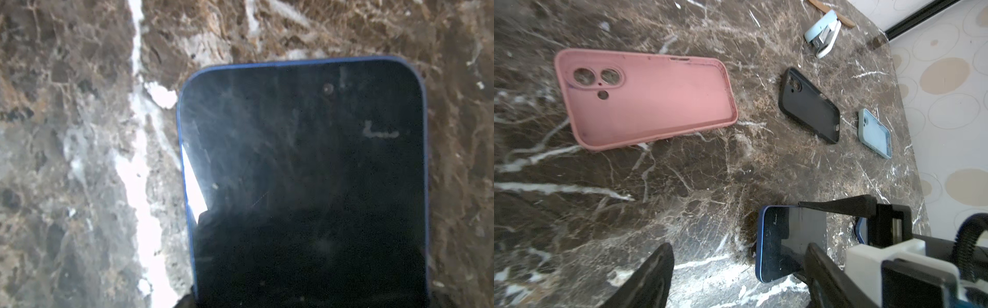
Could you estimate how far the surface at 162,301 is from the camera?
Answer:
11.8 cm
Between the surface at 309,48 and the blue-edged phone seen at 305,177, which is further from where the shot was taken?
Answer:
the surface at 309,48
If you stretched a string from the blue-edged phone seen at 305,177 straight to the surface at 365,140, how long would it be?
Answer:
2.0 cm
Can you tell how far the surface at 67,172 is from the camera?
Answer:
12.4 cm
